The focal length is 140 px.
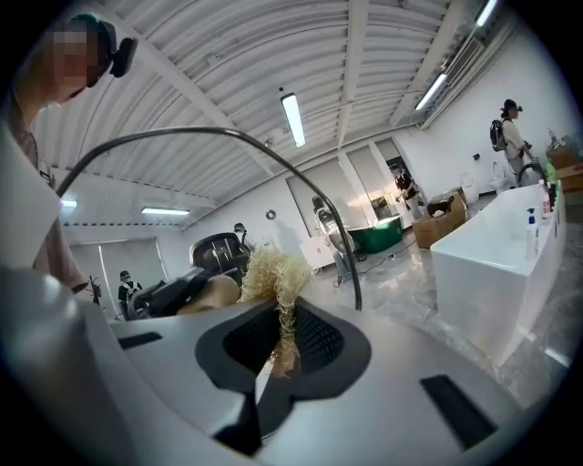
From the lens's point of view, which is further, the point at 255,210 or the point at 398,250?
the point at 255,210

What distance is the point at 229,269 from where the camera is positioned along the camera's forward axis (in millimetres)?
644

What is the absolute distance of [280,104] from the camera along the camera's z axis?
5.377ft

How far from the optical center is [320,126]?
8.117 feet

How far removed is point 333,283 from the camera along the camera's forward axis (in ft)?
7.42

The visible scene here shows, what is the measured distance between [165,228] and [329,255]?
5.03m

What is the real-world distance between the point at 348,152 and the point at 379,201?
1582 mm

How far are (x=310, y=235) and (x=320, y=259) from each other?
77.8 centimetres

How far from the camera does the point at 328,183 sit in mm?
3468

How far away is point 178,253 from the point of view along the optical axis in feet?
12.67

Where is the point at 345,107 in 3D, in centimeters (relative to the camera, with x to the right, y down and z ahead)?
(101.9, -220.8, 189.9)

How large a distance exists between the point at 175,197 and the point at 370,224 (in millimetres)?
4674

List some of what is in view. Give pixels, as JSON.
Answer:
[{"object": "straw-coloured fibre scrubber", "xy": [271, 274]}]

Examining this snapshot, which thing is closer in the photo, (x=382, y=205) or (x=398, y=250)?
(x=398, y=250)

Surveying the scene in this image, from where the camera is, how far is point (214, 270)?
24.53 inches

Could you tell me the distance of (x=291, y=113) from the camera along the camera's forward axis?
154.2 centimetres

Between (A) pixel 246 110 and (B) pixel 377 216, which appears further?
(B) pixel 377 216

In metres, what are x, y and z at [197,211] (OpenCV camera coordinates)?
(-2.956, -0.581, 3.923)
